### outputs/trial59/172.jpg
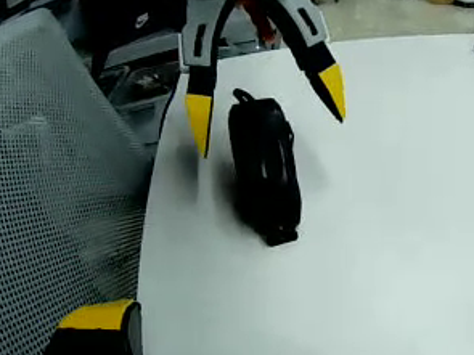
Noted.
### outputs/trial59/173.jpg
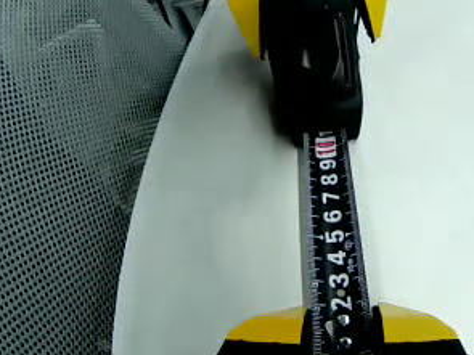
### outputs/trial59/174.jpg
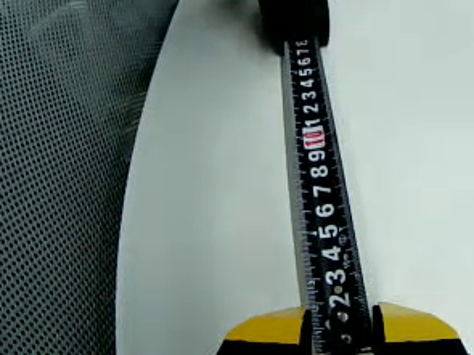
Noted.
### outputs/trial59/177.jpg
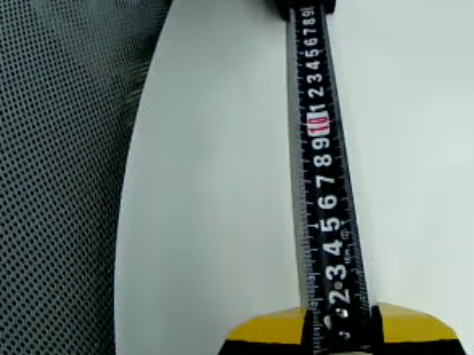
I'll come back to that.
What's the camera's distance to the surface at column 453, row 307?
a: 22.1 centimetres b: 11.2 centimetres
b
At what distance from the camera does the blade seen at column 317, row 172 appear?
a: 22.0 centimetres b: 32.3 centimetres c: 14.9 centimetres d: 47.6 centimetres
c
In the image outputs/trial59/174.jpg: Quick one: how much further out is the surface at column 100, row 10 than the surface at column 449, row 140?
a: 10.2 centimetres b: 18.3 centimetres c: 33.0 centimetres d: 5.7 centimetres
a
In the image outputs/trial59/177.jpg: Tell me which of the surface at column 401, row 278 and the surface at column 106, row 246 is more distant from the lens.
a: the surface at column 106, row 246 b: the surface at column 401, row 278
a
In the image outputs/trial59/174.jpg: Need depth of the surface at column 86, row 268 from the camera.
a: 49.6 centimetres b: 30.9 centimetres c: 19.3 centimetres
c
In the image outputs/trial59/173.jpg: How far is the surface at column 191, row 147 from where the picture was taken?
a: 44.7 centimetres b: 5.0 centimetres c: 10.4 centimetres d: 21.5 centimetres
d
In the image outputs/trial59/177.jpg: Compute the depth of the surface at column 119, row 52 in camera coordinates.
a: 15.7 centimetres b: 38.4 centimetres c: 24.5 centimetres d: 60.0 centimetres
c
